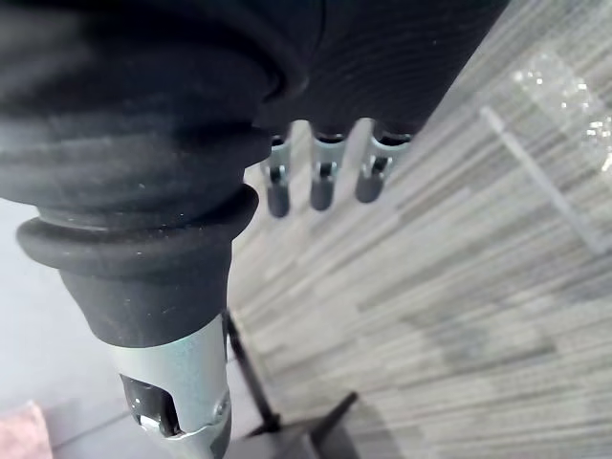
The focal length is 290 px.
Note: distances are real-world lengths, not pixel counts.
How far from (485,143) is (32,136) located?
0.58 m

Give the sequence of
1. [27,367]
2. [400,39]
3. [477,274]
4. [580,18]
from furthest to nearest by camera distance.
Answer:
[27,367]
[477,274]
[580,18]
[400,39]

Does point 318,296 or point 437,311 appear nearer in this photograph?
point 437,311

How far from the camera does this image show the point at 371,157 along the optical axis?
15.1 cm

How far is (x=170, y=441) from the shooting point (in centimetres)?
7.0

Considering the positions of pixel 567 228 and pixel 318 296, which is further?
pixel 318 296

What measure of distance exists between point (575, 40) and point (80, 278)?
1.975 feet

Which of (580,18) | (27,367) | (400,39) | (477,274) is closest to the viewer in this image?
(400,39)

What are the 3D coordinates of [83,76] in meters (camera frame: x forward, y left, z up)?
(0.034, 0.026, 0.020)

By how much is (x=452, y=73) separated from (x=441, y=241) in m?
0.53

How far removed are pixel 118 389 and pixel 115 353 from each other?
92.1 cm

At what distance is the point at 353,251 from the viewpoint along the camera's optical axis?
699 millimetres

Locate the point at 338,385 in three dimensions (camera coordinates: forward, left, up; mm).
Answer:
(814, -115, -411)

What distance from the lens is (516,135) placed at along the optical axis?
1.463 feet

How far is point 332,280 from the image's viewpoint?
0.76 m

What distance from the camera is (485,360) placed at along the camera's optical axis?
0.54 m

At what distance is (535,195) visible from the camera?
0.45 m

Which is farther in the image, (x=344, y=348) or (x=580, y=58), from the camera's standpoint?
(x=344, y=348)

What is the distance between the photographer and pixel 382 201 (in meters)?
0.62

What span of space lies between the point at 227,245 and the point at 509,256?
563mm

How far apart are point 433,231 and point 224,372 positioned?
0.57 metres

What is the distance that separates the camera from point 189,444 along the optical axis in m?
0.07

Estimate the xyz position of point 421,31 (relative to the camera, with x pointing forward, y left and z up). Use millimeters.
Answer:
(61, -27, 45)
